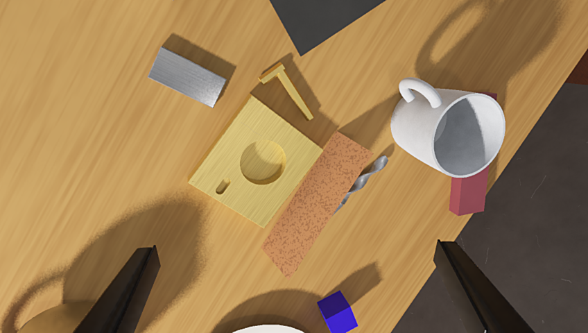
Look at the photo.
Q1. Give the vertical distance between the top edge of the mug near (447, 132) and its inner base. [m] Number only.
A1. 0.074

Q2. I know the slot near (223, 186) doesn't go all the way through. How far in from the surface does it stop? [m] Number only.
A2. 0.007

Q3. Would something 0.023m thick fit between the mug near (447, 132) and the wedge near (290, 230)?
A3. Yes.

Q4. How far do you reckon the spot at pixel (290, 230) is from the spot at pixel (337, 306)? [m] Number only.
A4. 0.113

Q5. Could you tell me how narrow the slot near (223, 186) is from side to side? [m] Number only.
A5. 0.008

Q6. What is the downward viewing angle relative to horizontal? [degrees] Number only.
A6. 66

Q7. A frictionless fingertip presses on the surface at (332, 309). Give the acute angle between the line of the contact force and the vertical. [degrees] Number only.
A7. 90

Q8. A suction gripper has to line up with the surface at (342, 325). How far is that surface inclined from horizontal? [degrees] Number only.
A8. 0

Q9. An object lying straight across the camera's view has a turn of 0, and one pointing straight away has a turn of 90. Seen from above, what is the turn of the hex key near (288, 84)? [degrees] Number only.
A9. 56

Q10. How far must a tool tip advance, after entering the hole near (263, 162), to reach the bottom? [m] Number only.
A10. 0.013

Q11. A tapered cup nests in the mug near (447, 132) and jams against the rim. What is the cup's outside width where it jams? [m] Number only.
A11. 0.072

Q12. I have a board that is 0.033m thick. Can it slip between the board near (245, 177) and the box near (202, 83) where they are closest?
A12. No.

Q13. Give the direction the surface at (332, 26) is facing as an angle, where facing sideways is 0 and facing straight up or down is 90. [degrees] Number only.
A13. 90

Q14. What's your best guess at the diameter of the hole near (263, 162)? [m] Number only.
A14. 0.044

